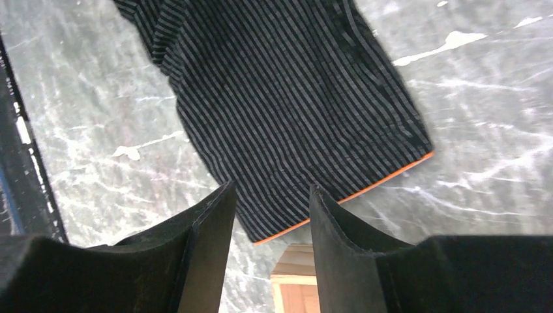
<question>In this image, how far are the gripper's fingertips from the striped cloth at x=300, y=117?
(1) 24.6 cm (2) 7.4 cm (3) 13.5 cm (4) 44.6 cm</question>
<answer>(2) 7.4 cm</answer>
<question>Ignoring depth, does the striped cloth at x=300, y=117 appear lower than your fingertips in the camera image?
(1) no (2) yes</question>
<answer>(1) no</answer>
